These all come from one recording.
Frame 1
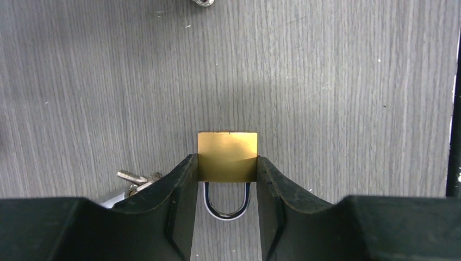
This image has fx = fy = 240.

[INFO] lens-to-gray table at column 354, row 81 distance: 15.7 centimetres.
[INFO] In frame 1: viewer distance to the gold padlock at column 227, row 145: 14.2 centimetres.
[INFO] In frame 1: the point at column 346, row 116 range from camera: 16.1 centimetres.
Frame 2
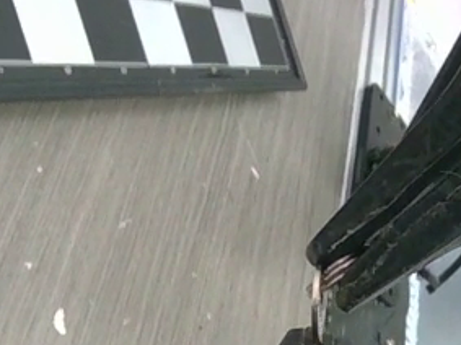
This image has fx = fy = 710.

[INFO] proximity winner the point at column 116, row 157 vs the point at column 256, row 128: The point at column 116, row 157.
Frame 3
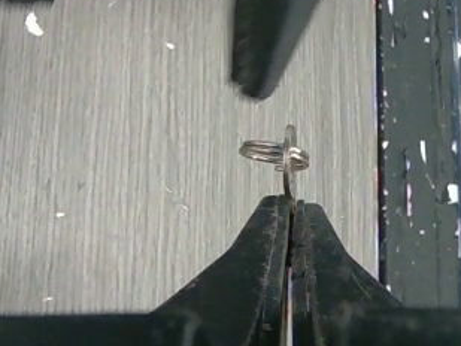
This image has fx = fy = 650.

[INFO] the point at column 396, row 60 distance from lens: 38.0 centimetres.
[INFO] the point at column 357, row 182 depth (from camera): 35.6 centimetres.
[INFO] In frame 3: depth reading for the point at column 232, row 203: 32.0 centimetres.
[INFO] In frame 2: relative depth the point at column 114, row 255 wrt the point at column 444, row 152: 22.9 centimetres.
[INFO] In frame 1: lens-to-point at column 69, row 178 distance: 19.1 centimetres.
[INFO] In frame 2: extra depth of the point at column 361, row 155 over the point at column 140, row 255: 21.9 centimetres.
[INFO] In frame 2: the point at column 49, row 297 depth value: 30.8 centimetres.
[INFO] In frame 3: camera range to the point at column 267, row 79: 10.0 centimetres.
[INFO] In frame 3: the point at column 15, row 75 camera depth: 28.2 centimetres.
